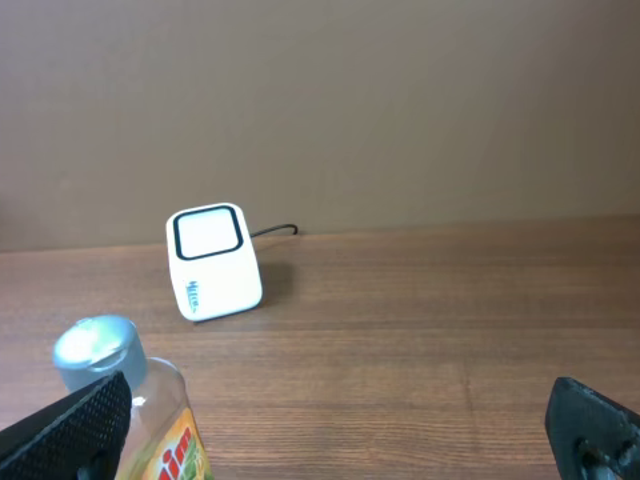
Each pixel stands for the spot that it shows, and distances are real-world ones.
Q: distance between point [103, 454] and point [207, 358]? 13.3 inches.
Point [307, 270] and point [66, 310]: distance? 11.4 inches.
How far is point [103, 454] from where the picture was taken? 3.4 inches.
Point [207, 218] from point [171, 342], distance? 5.8 inches.
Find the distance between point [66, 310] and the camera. 20.5 inches.
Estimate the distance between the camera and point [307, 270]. 21.4 inches.
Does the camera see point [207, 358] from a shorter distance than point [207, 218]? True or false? True.
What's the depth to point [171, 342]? 17.4 inches.
